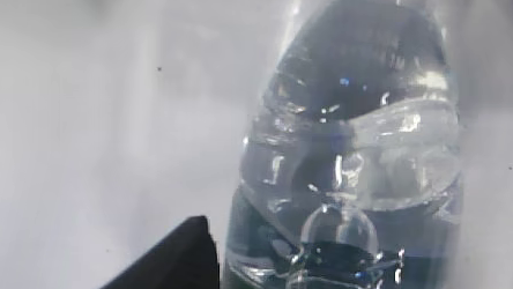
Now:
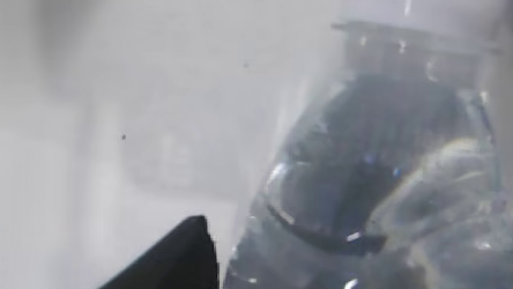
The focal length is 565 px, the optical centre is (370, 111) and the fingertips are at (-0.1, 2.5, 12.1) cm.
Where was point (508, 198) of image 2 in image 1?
[462, 102]
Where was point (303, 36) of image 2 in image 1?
out of view
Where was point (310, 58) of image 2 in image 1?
out of view
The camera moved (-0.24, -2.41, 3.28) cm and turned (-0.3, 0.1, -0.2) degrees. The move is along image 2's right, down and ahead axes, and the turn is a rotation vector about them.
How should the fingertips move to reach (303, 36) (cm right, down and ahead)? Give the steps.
Match in image 1: out of view, so can't triangulate
Estimated depth: about 14.4 cm
Right of the camera = (x - centre x) * depth / focal length = (303 - 370) * 14.4 / 565 = -1.7 cm
Down from the camera = (y - centre y) * depth / focal length = (36 - 111) * 14.4 / 565 = -1.9 cm
Offset = (right, down, depth) - fingertips = (-1.7, -1.9, 14.4) - (-0.1, 2.5, 12.1) = (-1.6, -4.4, 2.3) cm
Between the fingers? no
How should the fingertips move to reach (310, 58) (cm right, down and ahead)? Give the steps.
Match in image 1: out of view, so can't triangulate
Estimated depth: about 14.4 cm
Right of the camera = (x - centre x) * depth / focal length = (310 - 370) * 14.4 / 565 = -1.5 cm
Down from the camera = (y - centre y) * depth / focal length = (58 - 111) * 14.4 / 565 = -1.4 cm
Offset = (right, down, depth) - fingertips = (-1.5, -1.4, 14.4) - (-0.1, 2.5, 12.1) = (-1.4, -3.9, 2.3) cm
Between the fingers? no
